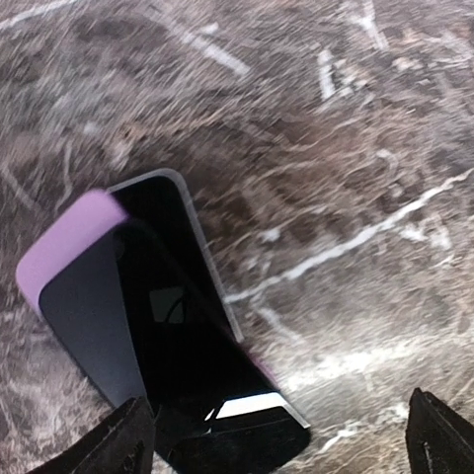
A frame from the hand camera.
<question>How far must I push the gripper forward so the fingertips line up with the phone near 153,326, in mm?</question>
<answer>53 millimeters</answer>
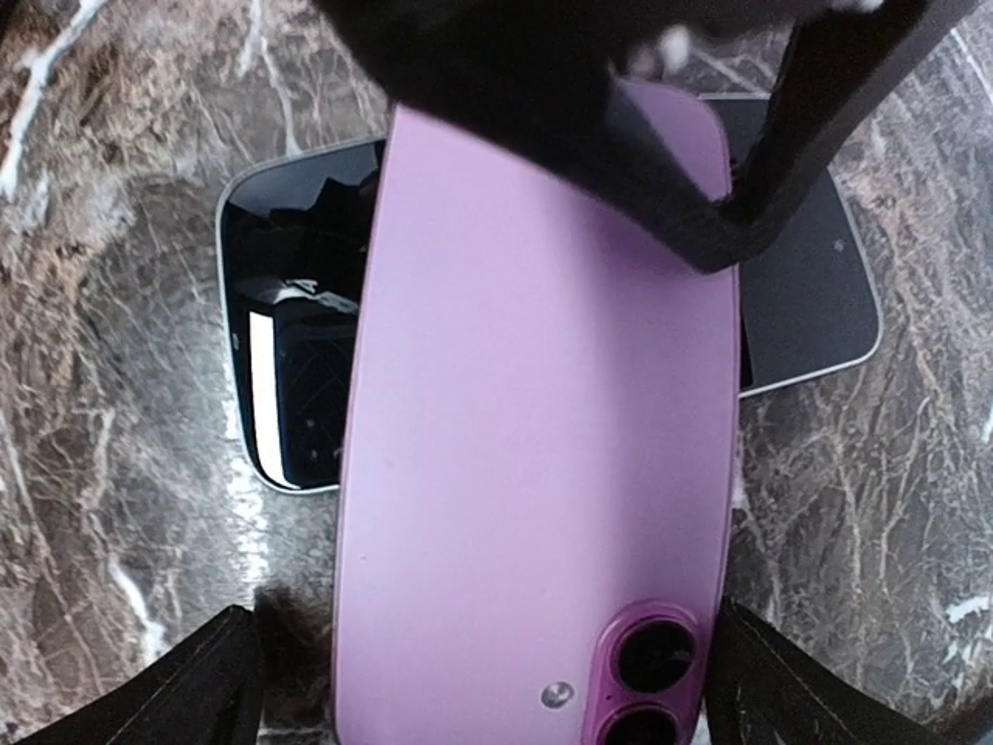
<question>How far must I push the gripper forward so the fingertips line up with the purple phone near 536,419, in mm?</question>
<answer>14 millimeters</answer>
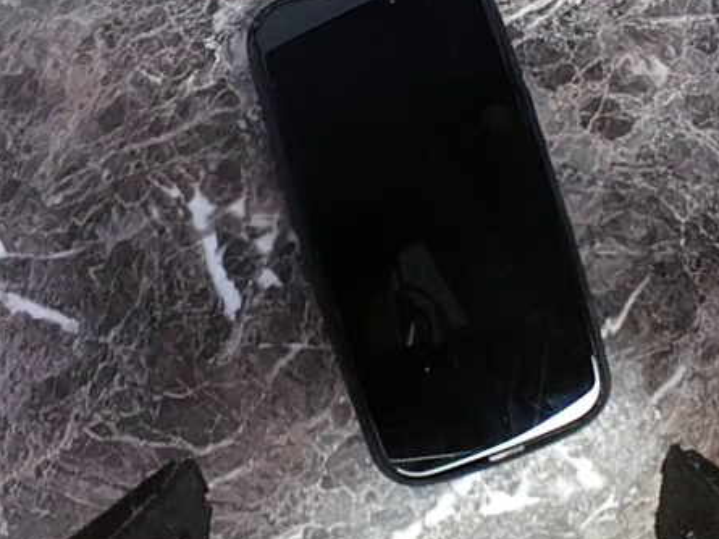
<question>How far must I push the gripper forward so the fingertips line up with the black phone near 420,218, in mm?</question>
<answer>77 millimeters</answer>
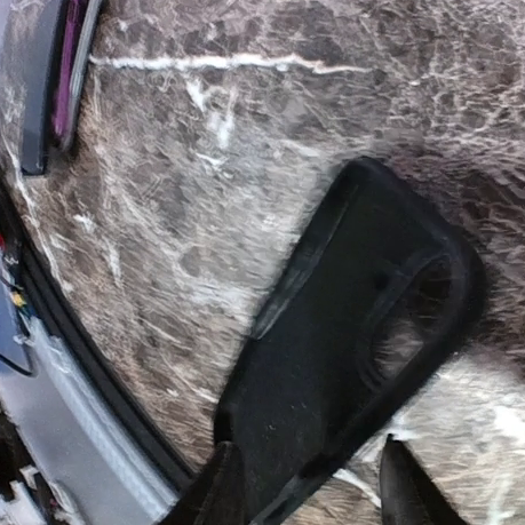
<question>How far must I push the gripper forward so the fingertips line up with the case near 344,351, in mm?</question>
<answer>51 millimeters</answer>
